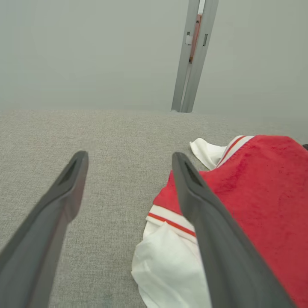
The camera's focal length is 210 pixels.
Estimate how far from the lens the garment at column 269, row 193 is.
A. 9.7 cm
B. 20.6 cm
B.
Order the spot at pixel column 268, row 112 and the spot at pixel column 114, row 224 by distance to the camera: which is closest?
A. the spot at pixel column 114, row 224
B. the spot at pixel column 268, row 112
A.
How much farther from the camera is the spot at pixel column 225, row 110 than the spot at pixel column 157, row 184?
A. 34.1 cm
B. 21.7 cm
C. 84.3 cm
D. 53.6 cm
D.
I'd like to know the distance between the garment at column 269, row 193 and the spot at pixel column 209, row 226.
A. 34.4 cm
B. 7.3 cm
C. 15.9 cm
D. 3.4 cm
C.
